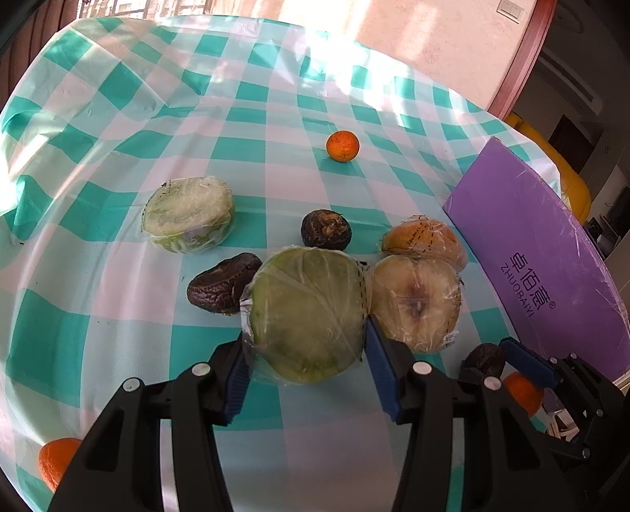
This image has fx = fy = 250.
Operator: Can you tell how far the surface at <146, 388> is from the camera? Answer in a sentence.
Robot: The range from the camera to the surface at <146, 388> is 0.062 m.
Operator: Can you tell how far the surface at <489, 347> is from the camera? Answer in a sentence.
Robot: The range from the camera to the surface at <489, 347> is 0.131 m.
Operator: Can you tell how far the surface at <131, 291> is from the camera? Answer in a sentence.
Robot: The range from the camera to the surface at <131, 291> is 0.117 m.
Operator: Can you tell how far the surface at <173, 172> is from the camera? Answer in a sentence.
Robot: The range from the camera to the surface at <173, 172> is 0.189 m.
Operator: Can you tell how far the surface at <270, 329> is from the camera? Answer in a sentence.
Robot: The range from the camera to the surface at <270, 329> is 0.091 m.
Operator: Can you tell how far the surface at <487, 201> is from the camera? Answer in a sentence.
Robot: The range from the camera to the surface at <487, 201> is 0.220 m.
